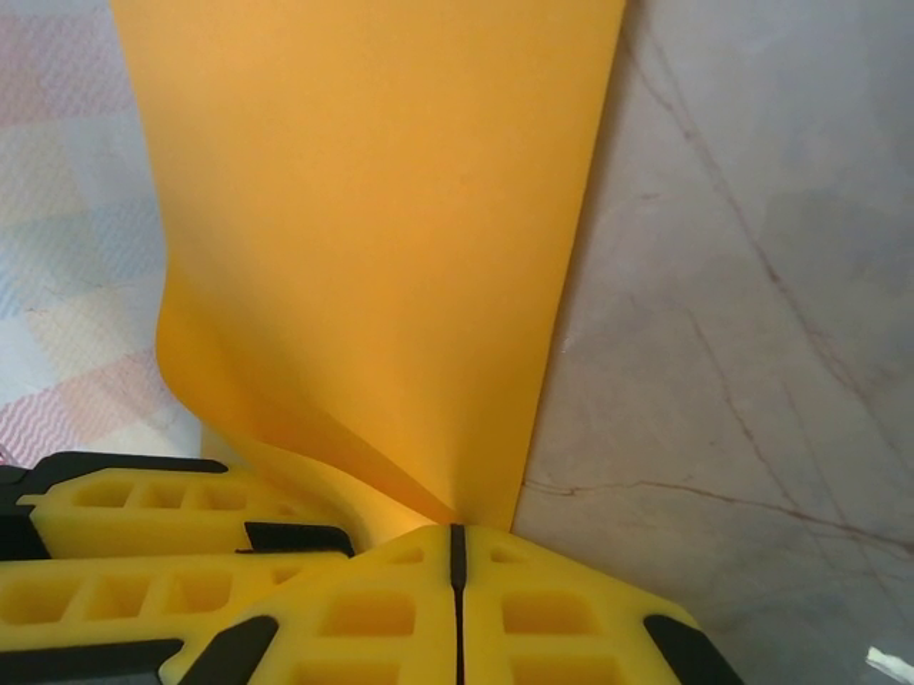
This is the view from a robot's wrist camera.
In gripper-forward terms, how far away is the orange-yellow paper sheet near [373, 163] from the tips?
roughly 9 millimetres
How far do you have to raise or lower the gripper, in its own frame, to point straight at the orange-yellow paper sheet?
61 millimetres up
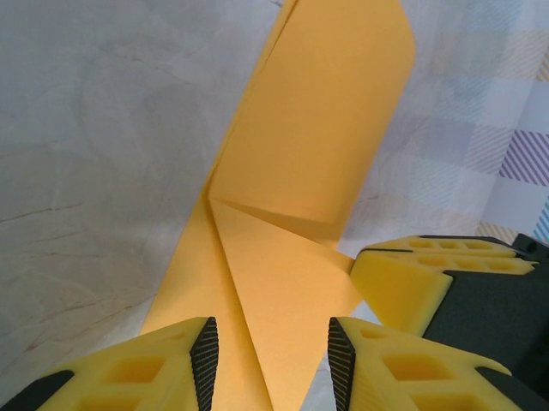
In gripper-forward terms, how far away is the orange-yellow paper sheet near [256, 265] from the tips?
roughly 36 millimetres
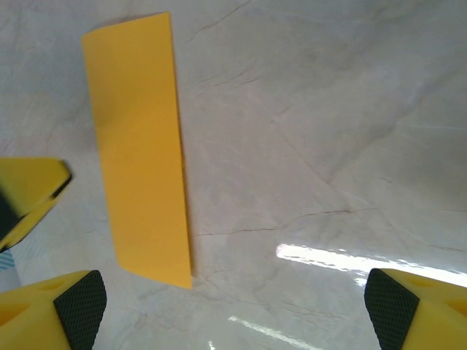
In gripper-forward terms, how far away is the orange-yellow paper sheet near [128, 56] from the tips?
roughly 153 millimetres
